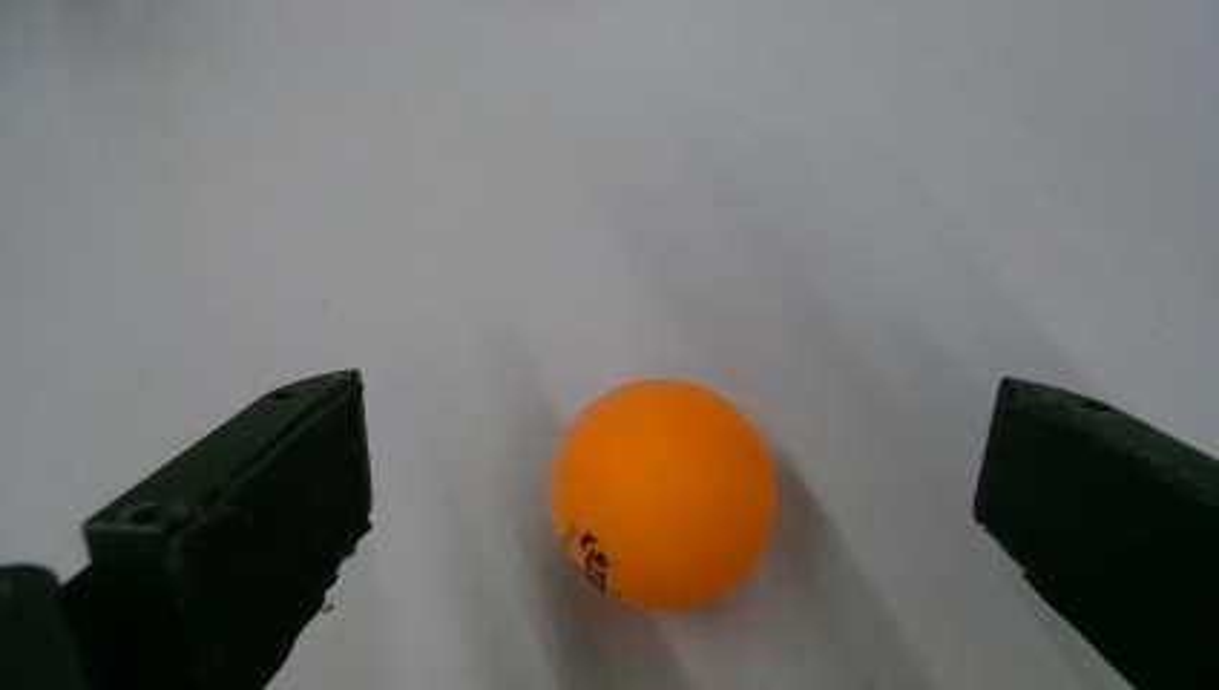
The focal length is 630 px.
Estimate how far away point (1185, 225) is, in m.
0.15
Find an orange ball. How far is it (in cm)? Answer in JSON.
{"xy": [662, 490], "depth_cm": 9.9}
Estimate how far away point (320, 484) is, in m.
0.08
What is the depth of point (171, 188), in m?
0.19
